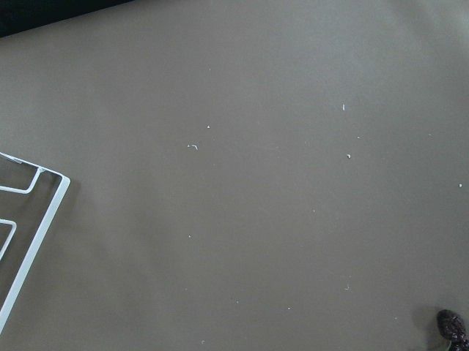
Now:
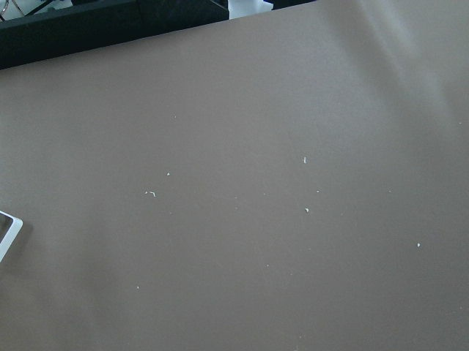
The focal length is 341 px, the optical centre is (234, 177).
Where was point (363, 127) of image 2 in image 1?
[400, 72]
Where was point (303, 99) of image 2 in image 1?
[338, 45]
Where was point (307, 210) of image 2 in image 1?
[349, 156]
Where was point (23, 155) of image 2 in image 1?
[62, 114]
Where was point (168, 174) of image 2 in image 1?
[208, 127]
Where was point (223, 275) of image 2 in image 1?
[271, 221]
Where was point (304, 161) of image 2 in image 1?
[343, 108]
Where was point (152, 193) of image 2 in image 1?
[194, 146]
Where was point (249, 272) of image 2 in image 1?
[296, 218]
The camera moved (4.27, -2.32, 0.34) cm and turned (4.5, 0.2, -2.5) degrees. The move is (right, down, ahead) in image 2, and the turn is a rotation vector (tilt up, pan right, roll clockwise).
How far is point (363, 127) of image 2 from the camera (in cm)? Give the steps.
Match in image 1: (400, 72)
Lens distortion: small
Corrected for the turn = (400, 72) rotated by (-4.5, -0.2, 2.5) degrees = (399, 108)
Shift in x = 399 - 363 = 36 px
Pixels from centre = 399 - 234 = 165 px
Depth = (focal length * move right - pixels from centre * move ahead) / shift = (341 * 4.27 - 165 * 0.34) / 36 = (1456.07 - 56.1) / 36 = 1399.97 / 36 = 38.9 cm
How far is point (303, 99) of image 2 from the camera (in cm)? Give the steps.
Match in image 1: (338, 45)
Lens distortion: small
Corrected for the turn = (338, 45) rotated by (-4.5, -0.2, 2.5) degrees = (339, 80)
Shift in x = 339 - 303 = 36 px
Pixels from centre = 339 - 234 = 105 px
Depth = (focal length * move right - pixels from centre * move ahead) / shift = (341 * 4.27 - 105 * 0.34) / 36 = (1456.07 - 35.7) / 36 = 1420.37 / 36 = 39.5 cm
